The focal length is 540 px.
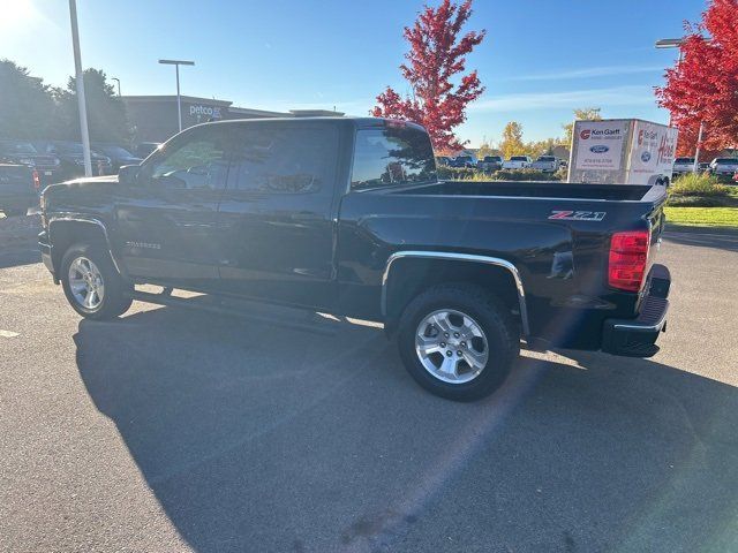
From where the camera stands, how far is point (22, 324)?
5.55 meters

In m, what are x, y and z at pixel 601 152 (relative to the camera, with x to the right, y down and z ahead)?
(6.63, -3.54, 15.30)

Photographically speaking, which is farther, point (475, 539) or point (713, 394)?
point (713, 394)

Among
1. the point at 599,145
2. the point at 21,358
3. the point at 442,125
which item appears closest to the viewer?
the point at 21,358

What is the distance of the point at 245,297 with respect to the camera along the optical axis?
486 centimetres

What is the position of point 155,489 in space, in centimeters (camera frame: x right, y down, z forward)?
(-116, 116, 291)

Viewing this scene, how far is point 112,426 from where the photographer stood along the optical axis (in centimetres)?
355

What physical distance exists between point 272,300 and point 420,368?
148cm

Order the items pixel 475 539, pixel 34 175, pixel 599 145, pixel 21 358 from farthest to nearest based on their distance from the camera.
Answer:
pixel 599 145 > pixel 34 175 > pixel 21 358 > pixel 475 539

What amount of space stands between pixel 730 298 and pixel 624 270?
444 centimetres

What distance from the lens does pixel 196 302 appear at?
515 centimetres

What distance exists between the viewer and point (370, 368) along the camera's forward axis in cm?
459

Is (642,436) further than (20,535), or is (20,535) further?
(642,436)

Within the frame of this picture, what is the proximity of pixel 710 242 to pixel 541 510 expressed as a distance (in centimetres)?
1004

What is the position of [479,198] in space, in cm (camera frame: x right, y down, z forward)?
(75, -53, 364)

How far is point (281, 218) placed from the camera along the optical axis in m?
4.39

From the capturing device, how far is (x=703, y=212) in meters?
15.0

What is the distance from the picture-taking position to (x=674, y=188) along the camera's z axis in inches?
750

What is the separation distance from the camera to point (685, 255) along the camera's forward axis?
367 inches

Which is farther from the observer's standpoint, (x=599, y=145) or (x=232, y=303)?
(x=599, y=145)

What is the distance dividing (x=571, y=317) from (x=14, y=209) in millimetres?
13793

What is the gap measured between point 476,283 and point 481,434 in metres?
1.05

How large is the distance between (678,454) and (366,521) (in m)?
2.00
